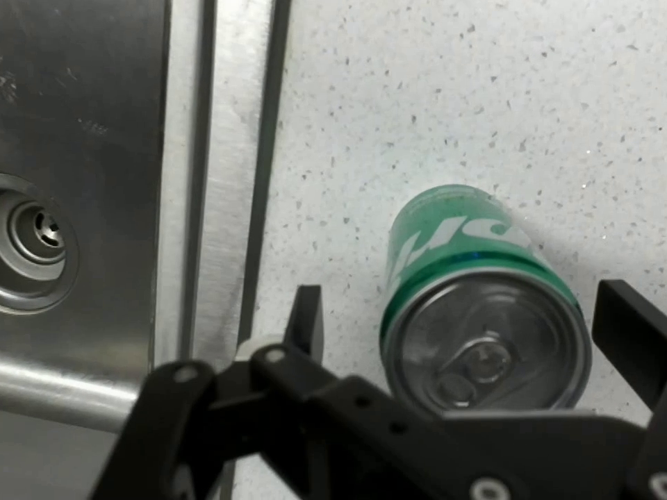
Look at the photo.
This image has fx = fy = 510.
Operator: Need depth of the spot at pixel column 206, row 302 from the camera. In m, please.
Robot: 0.252
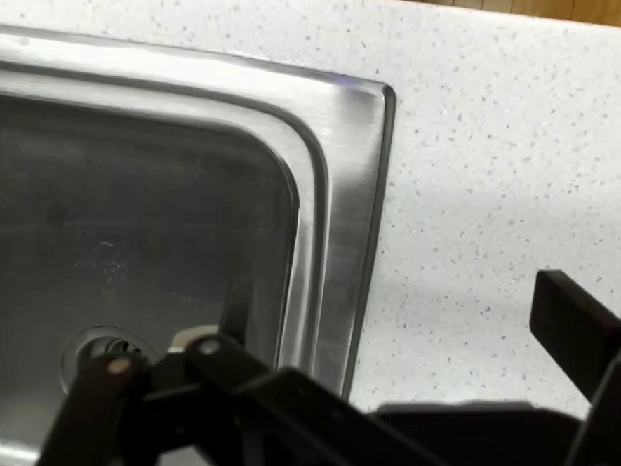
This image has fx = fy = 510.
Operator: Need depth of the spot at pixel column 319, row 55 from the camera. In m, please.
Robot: 0.287
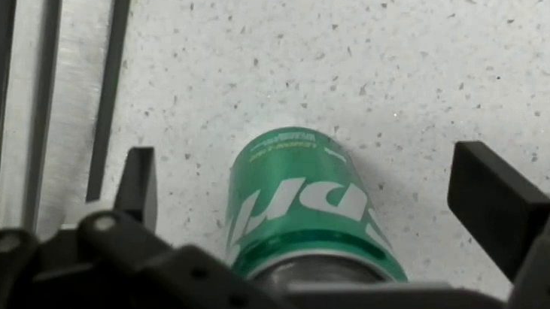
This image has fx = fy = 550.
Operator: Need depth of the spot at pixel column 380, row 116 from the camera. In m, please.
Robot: 0.253
